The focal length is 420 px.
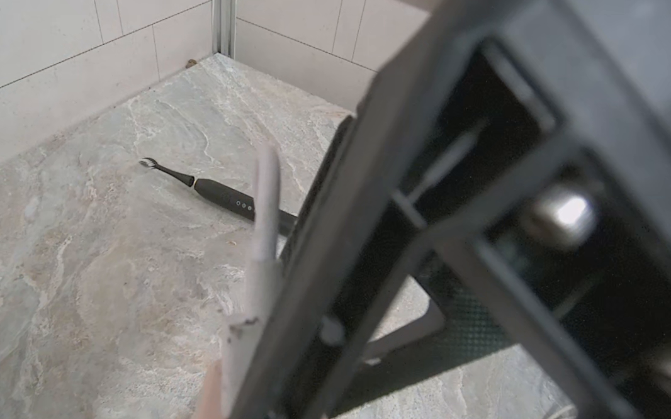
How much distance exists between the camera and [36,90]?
49.7cm

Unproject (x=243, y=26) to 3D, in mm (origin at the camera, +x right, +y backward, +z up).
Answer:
(-168, -754, 299)

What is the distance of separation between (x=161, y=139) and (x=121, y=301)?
0.25 meters

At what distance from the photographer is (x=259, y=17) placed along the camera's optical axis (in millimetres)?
732

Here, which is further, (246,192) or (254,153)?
(254,153)

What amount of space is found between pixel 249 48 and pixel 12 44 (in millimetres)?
391

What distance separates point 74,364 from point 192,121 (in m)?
0.37

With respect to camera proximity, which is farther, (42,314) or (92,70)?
(92,70)

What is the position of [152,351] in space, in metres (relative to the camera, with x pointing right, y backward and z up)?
(-0.164, -0.346, -0.119)

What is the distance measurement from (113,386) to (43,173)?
28.9 cm

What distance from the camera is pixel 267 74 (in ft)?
2.39

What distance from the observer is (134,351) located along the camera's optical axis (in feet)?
1.12

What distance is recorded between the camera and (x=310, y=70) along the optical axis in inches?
29.11

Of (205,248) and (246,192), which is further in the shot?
(246,192)

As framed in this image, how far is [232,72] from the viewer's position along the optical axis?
71.3 centimetres

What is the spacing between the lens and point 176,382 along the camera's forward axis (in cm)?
33.3

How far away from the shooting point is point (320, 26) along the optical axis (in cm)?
69.6

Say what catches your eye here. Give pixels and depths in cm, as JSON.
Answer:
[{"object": "slim black electric toothbrush", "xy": [224, 193], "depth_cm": 48.2}, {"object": "marbled floor", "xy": [70, 279], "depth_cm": 37.6}]
